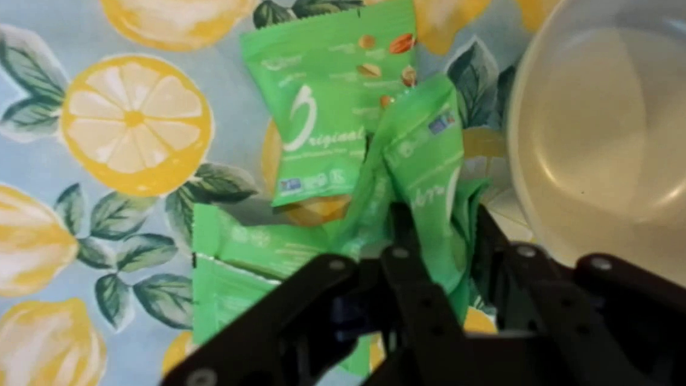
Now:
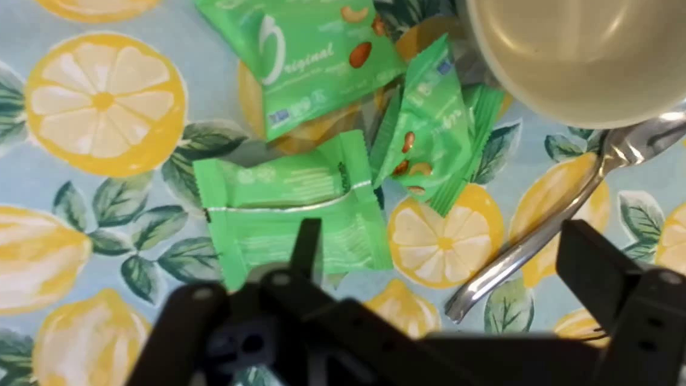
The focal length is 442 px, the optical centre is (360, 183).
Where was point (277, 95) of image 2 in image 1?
[294, 164]
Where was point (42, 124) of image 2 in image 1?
[73, 124]
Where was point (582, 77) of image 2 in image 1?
[626, 235]
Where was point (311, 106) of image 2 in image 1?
[326, 184]
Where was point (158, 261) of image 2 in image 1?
[134, 287]
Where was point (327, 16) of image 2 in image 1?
[365, 101]
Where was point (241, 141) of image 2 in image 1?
[250, 194]
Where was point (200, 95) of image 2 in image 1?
[224, 139]
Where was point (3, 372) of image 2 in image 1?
out of view
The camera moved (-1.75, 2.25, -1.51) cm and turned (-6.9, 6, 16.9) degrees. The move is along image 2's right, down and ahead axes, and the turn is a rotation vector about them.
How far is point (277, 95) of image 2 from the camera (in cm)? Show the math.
Same point in image 1: (294, 164)
Lens distortion: small
Corrected for the turn = (294, 164) rotated by (6.9, -6, -16.9) degrees = (235, 138)
Disparity in y = 138 - 95 = 43 px
Pixels from centre = 138 - 183 = -45 px
Depth = (focal length * move down - pixels from centre * move ahead) / disparity = (442 * 2.25 - (-45) * (-1.51)) / 43 = (994.5 - 67.95) / 43 = 926.55 / 43 = 21.5 cm
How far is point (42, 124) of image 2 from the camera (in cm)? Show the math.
Same point in image 1: (73, 124)
Lens distortion: small
Corrected for the turn = (73, 124) rotated by (6.9, -6, -16.9) degrees = (-15, 165)
Disparity in x = -15 - 42 = -57 px
Pixels from centre = -15 - 360 = -375 px
Depth = (focal length * move right - pixels from centre * move ahead) / disparity = (442 * (-1.75) - (-375) * (-1.51)) / (-57) = (-773.5 - 566.25) / (-57) = -1339.75 / (-57) = 23.5 cm
